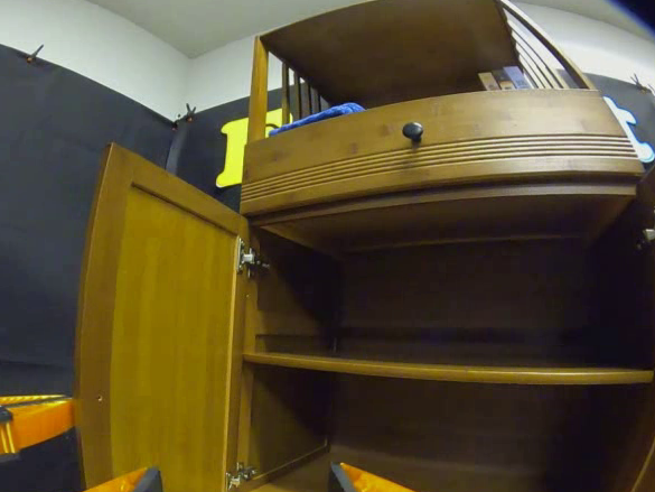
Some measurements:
1. Can you tell how far the surface at (447, 436) is from the camera?
~0.611 m
2. How far back from the lens is the surface at (16, 182)?
~0.703 m
3. please estimate depth for the surface at (345, 82)
~0.915 m
4. Straight-line distance, the surface at (447, 436) to the surface at (336, 206)?
~0.556 m
5. Report the depth value at the surface at (511, 488).
~0.444 m
6. The surface at (241, 135) and the surface at (225, 115): distance?
~0.181 m
7. The surface at (241, 135) is how far from the camera?
~1.183 m
